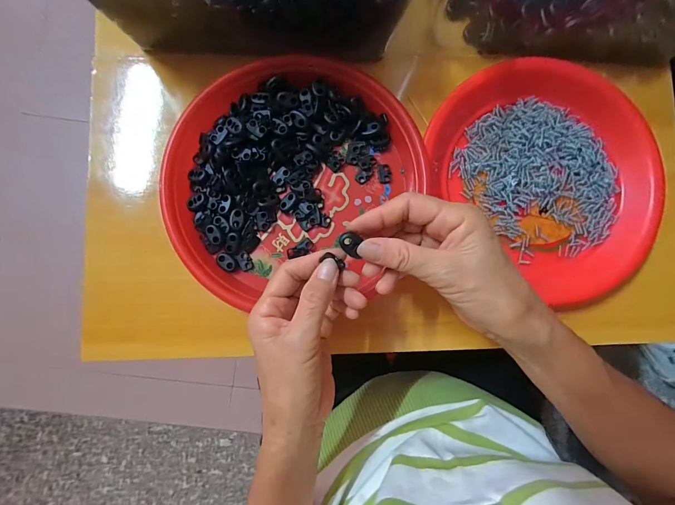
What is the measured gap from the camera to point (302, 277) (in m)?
0.246

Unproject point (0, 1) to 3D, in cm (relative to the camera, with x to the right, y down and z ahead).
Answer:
(-135.3, -100.9, 133.5)

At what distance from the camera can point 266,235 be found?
12.71 inches

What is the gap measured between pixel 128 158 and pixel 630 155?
52.0 cm

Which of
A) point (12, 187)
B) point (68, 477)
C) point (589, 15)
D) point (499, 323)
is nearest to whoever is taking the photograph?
point (499, 323)

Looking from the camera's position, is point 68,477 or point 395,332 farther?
point 68,477

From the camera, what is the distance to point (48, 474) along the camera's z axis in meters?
0.776

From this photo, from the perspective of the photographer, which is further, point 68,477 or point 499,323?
point 68,477

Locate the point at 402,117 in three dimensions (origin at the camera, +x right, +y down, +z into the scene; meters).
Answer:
(0.061, -0.126, 0.311)

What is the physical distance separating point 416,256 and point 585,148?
250 millimetres

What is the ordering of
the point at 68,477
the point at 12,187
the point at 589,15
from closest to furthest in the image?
the point at 589,15 → the point at 68,477 → the point at 12,187

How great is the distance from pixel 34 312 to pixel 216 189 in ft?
2.882

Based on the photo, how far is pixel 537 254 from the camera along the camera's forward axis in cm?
32.8

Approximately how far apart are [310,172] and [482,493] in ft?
0.954

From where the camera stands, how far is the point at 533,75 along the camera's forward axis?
330mm

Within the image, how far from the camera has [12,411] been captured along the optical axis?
2.602 feet

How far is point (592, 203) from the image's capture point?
331 mm

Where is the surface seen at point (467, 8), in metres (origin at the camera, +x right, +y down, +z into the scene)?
(0.134, -0.253, 0.343)

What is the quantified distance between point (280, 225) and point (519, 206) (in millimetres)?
236

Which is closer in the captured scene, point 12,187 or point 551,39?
point 551,39

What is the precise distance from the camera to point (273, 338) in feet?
0.757

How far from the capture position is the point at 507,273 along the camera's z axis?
21.0cm

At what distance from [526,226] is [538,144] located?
0.081m
